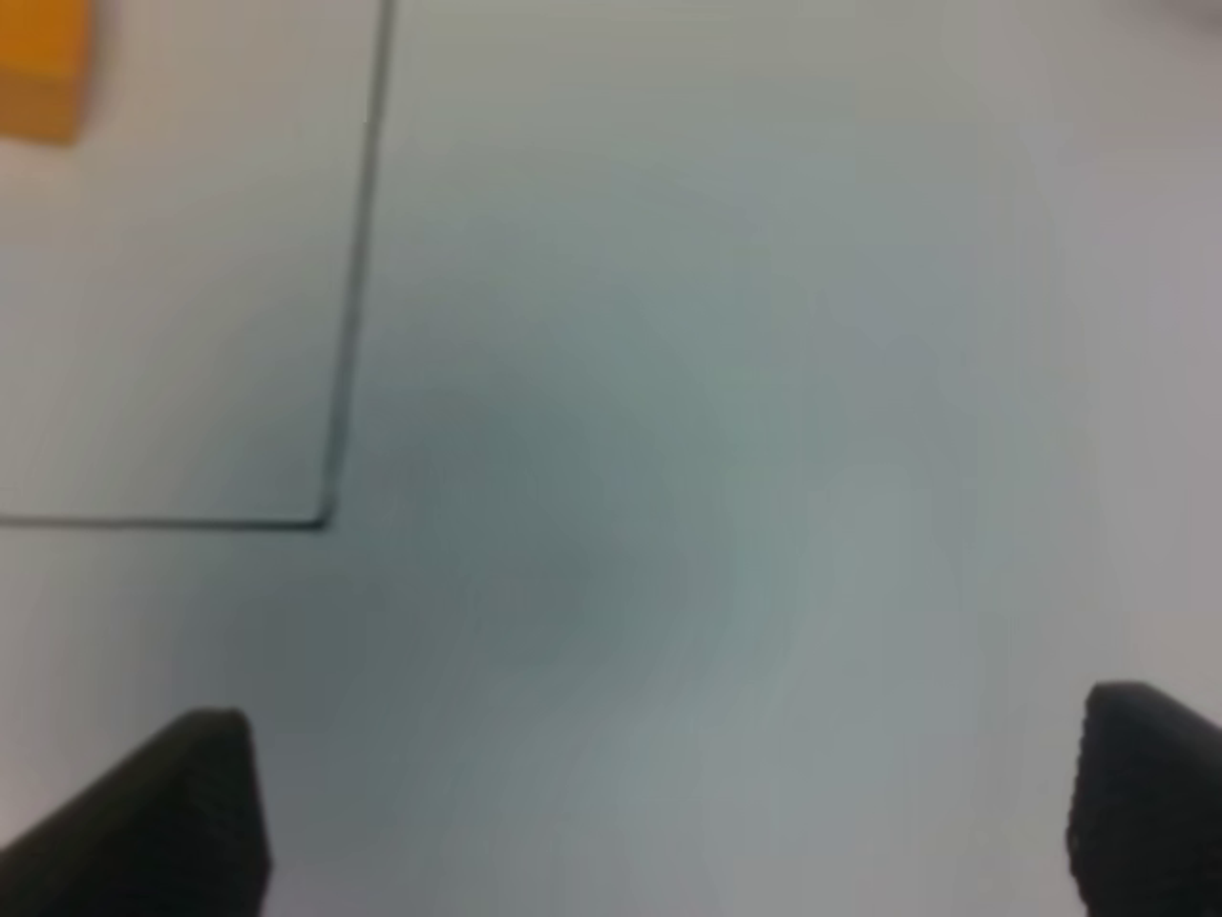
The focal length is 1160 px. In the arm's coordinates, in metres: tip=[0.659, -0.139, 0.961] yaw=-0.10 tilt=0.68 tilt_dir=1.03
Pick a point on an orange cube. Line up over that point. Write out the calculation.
Orange cube: pixel (39, 65)
Going straight down, the gripper lands at: (350, 728)
Gap right in the picture ≈ -0.083 m
Gap up in the picture ≈ 0.152 m
Picture right, in the arm's axes = (cos(yaw), sin(yaw)) = (cos(-0.10), sin(-0.10)) = (0.995, -0.100)
Picture up, in the arm's axes = (-sin(yaw), cos(yaw)) = (0.100, 0.995)
Move = gap right * picture right + gap up * picture up = -0.083 * (0.995, -0.100) + 0.152 * (0.100, 0.995) = (-0.067, 0.160) m
New position = tip + move = (0.659, -0.139) + (-0.067, 0.160) = (0.592, 0.021) m
Distance to move = sqrt((-0.067)^2 + 0.160^2) = 0.173 m
Lined up to begin with (within 0.02 m)? 0.173 >= 0.02, so no
